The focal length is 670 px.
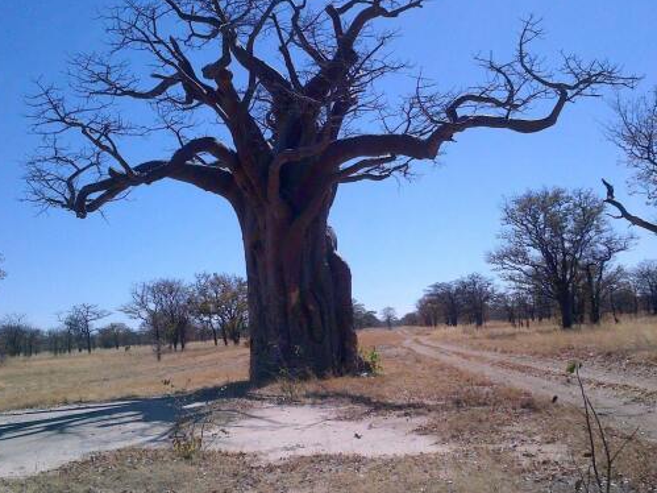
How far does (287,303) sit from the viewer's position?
632 inches

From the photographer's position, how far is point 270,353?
51.7 feet

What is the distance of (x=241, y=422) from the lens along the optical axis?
31.3ft

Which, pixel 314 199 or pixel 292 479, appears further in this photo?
pixel 314 199

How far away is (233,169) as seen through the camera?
16315 millimetres

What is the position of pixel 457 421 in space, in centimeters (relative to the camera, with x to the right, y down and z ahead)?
(169, 229, 883)

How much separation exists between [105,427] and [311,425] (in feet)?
10.0

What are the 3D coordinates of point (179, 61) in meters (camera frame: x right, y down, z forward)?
(-3.43, -4.26, 15.45)

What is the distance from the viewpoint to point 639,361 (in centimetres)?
1745

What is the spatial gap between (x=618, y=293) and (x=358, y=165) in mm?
61603

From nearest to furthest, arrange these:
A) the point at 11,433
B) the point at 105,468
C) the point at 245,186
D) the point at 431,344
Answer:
the point at 105,468 → the point at 11,433 → the point at 245,186 → the point at 431,344

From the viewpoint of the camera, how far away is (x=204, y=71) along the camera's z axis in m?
14.8

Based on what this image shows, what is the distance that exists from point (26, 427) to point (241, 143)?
26.5 ft

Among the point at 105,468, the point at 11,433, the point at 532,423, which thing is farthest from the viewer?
the point at 11,433

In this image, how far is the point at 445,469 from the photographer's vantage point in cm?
619

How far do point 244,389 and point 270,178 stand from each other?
4.73 m

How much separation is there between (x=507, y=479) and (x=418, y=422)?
353 cm

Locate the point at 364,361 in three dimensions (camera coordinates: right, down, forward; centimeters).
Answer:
(92, 298, 1740)

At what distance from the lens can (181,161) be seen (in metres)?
15.6

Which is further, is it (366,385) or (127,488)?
(366,385)

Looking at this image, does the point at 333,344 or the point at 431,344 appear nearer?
the point at 333,344

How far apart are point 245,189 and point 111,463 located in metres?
10.2

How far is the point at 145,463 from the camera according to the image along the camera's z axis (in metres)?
6.90
